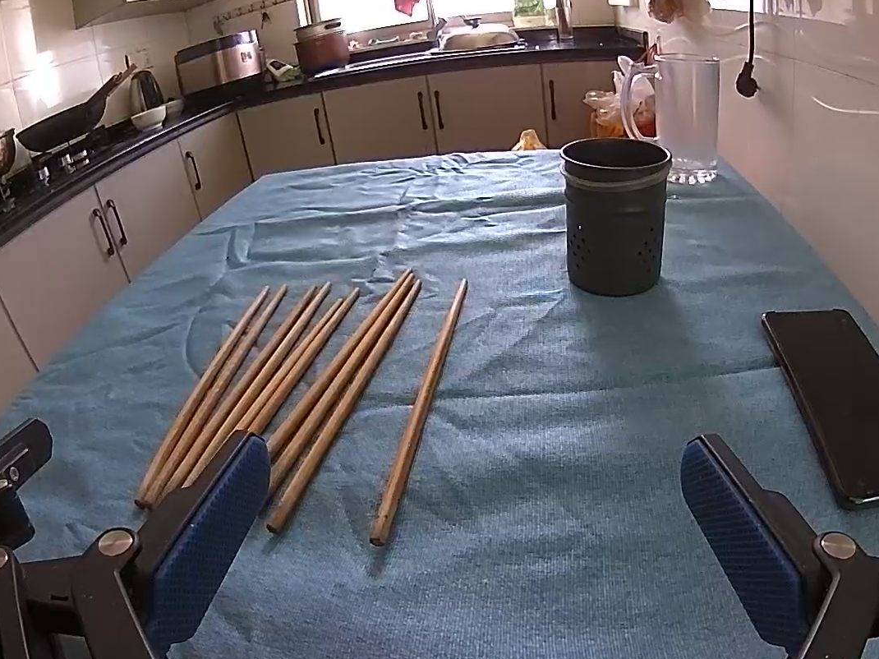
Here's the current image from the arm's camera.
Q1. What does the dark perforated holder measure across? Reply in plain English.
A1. The breadth of the dark perforated holder is about 7.2 centimetres.

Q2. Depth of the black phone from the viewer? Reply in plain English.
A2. From the lens, the black phone is about 22.2 centimetres away.

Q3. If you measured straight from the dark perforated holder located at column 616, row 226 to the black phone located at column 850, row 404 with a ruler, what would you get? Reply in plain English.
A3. The straight-line distance between the dark perforated holder and the black phone is 19.4 centimetres.

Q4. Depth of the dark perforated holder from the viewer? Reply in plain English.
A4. Looking through the camera, the dark perforated holder is about 33.4 centimetres away.

